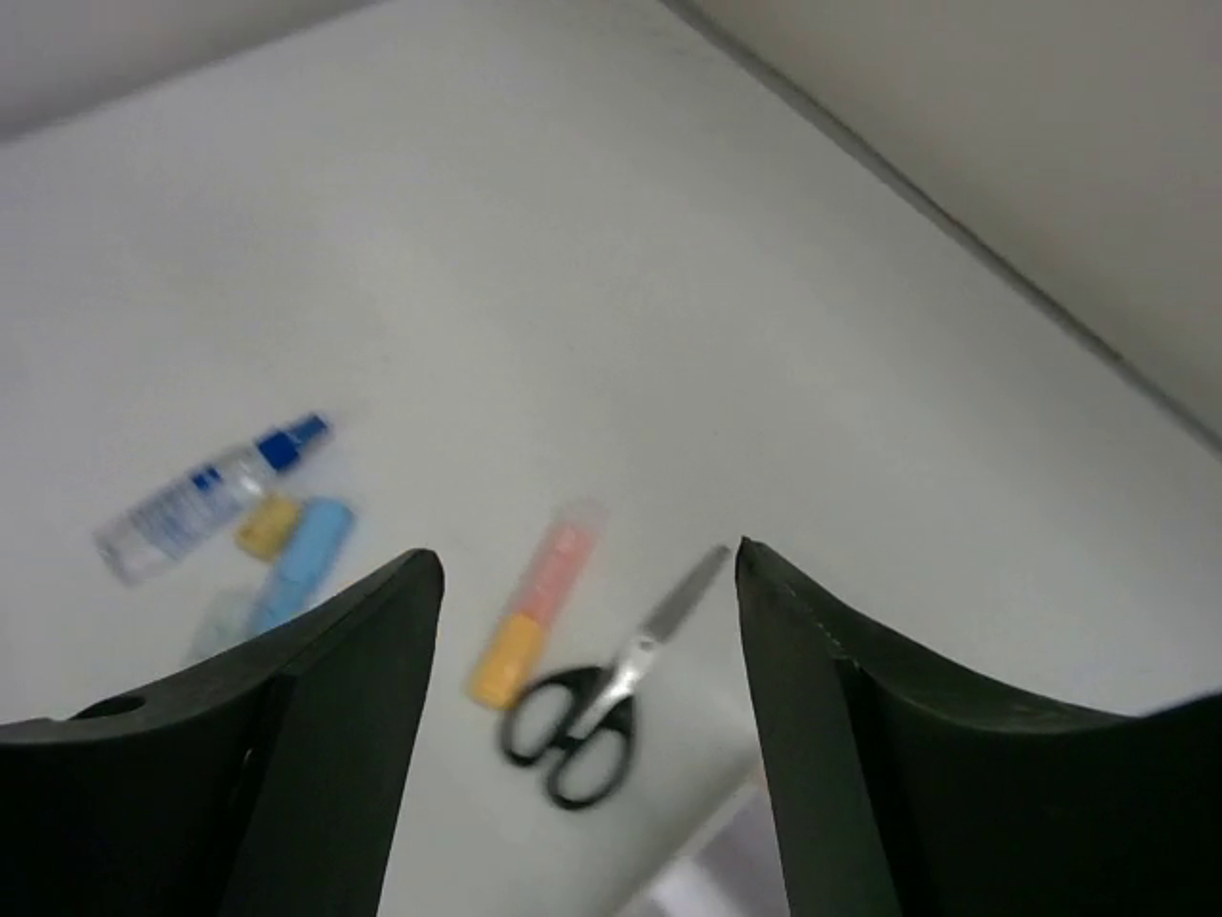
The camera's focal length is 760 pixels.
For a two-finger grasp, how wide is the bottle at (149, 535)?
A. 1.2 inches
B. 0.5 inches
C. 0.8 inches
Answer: A.
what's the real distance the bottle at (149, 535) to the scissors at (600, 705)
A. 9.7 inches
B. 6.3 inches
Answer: A.
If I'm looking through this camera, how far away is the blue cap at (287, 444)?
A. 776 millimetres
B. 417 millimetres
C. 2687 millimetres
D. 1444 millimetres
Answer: B.
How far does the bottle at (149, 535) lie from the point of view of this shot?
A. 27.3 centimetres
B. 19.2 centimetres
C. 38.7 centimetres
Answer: C.
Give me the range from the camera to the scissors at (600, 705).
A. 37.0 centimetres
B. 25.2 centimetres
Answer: A.
